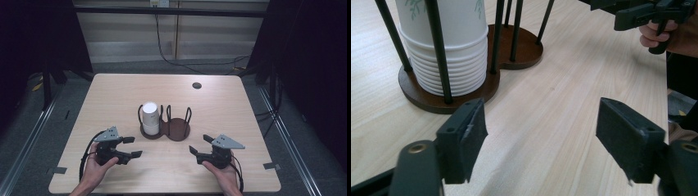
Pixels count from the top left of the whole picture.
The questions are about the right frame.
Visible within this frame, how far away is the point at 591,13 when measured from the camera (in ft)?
1.489

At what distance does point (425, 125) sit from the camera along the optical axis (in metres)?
0.164

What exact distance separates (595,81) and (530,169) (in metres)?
0.170

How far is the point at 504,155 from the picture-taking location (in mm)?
160

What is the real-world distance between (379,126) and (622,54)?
0.379 meters

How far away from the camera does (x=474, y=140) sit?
82mm

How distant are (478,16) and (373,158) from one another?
0.139m

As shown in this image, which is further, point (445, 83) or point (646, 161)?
point (445, 83)

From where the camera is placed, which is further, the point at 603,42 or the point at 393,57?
the point at 603,42

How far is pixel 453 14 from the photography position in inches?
4.97

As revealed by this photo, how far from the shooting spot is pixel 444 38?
13.5cm

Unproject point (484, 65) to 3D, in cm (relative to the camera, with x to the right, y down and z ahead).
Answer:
(-4.1, -3.3, 18.2)

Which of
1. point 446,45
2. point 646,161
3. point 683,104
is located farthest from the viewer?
point 683,104

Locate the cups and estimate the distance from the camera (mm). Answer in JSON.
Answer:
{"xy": [465, 49], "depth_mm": 149}

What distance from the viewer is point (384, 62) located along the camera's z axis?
0.673 ft

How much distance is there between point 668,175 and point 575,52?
269 mm

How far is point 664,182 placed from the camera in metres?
0.064

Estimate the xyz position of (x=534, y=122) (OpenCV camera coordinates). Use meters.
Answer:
(0.011, 0.026, 0.191)
